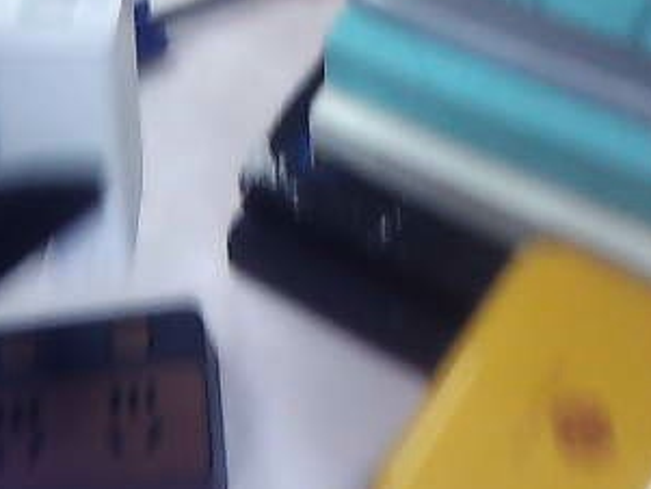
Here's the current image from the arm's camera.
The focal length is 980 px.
(1) Who is nearer to the camera, the spot at pixel x=306, y=399 or the spot at pixel x=580, y=96?
Solution: The closer one is the spot at pixel x=580, y=96.
(2) what's the real distance the spot at pixel x=453, y=63 to the spot at pixel x=580, y=96
Solution: My estimate is 1.6 inches.
(3) Which of these two is further from the camera: the spot at pixel x=453, y=63, the spot at pixel x=459, y=375?
Solution: It would be the spot at pixel x=453, y=63.
(4) Camera distance of the spot at pixel x=293, y=117?
Solution: It's about 14.6 inches away.
(5) Quick one: depth of the spot at pixel x=496, y=349?
Solution: 9.1 inches or so.
(6) Give the depth of the spot at pixel x=429, y=184 relative to the camera.
Solution: Depth: 13.3 inches.
(7) So how far is the spot at pixel x=459, y=375 from the spot at pixel x=429, y=184?
Solution: My estimate is 4.8 inches.
